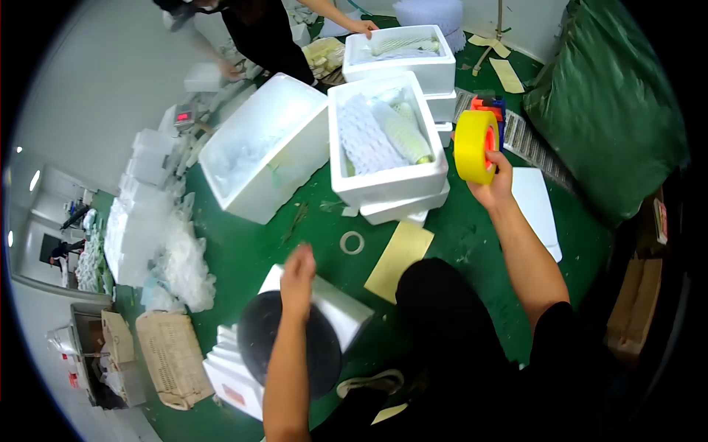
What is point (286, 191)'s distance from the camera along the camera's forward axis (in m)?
0.987

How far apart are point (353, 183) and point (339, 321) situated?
0.375 m

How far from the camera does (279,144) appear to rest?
812mm

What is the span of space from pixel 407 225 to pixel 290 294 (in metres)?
0.560

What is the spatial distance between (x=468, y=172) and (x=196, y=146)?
178.3 centimetres

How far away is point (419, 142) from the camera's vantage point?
48.1 centimetres

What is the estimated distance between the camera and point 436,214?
85.6 centimetres

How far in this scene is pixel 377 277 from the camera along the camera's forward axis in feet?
2.796

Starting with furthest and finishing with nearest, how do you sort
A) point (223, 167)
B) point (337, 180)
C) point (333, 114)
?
point (223, 167)
point (333, 114)
point (337, 180)

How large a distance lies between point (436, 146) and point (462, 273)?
555 mm

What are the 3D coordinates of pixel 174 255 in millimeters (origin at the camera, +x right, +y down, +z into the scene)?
(-1097, 214, 1076)

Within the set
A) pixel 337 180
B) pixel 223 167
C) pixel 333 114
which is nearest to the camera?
pixel 337 180

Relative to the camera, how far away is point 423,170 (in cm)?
45.6

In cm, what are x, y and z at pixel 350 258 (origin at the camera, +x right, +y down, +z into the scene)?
(-0.2, 14.8, 89.3)

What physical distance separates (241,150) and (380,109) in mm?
808

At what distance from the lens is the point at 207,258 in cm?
111.2

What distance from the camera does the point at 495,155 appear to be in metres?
0.320

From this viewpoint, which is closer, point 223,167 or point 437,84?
point 437,84

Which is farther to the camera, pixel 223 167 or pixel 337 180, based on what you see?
pixel 223 167

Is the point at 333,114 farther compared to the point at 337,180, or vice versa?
the point at 333,114

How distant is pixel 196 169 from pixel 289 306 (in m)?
1.553

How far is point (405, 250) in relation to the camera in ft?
2.781

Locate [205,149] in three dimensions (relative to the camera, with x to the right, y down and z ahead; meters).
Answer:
(-0.733, -0.361, 0.929)
